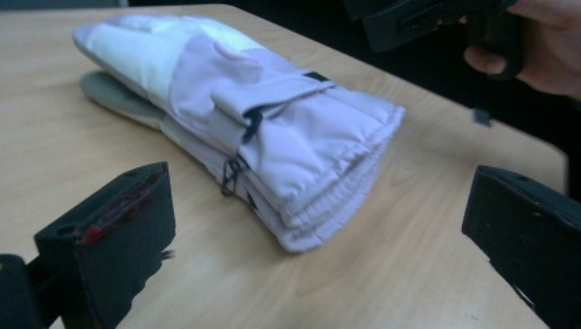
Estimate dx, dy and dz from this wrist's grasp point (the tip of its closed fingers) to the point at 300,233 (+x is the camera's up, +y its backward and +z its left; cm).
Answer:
(-3.1, -5.1, 0.4)

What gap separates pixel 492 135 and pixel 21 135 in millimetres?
450

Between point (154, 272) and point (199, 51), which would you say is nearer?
point (154, 272)

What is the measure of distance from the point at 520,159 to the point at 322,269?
275 millimetres

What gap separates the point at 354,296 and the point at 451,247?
87mm

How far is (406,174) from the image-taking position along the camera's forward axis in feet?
0.84

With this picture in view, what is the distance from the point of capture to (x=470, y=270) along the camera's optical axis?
7.42 inches

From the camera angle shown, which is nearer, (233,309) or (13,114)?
(233,309)

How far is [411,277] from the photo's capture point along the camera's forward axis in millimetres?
176

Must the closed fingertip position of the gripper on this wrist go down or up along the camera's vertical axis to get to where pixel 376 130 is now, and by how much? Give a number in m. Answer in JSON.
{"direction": "up", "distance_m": 0.027}

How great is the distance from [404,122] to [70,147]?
1.021 ft

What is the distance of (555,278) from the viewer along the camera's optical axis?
2.52 inches

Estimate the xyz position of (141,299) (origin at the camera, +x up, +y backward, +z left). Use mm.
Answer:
(-63, -138, 70)

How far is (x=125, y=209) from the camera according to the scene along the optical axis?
0.210ft

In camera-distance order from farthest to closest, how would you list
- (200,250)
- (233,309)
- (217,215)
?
(217,215), (200,250), (233,309)

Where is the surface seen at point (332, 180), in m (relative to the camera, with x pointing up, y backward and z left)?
(-0.008, -0.153, -0.021)

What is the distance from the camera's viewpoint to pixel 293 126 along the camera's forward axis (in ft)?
0.55

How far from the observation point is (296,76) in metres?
0.20

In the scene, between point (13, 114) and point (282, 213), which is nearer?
point (282, 213)

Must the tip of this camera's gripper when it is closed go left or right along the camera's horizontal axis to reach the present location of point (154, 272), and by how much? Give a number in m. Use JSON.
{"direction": "left", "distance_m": 0.045}

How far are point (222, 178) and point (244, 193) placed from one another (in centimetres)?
1.9

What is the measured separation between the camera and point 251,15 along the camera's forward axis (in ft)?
1.84

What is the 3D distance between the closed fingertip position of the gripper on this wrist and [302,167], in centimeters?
3.9

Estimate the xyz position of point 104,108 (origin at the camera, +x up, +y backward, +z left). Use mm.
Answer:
(47, -247, 155)

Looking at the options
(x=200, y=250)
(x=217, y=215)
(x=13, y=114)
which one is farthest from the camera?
(x=13, y=114)

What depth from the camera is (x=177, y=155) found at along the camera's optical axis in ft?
0.72

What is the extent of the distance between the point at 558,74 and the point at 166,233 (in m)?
0.26
